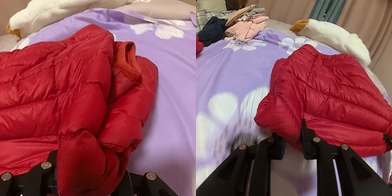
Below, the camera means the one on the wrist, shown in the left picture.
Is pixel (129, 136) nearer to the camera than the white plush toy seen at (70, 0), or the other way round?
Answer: pixel (129, 136)
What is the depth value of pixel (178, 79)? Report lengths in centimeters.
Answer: 18.4 cm
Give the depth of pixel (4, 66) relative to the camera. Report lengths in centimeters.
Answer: 15.8 cm
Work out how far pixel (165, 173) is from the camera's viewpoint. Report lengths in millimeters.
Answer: 101 mm
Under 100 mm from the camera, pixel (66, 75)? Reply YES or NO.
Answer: NO
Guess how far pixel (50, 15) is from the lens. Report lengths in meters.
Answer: 0.443 m
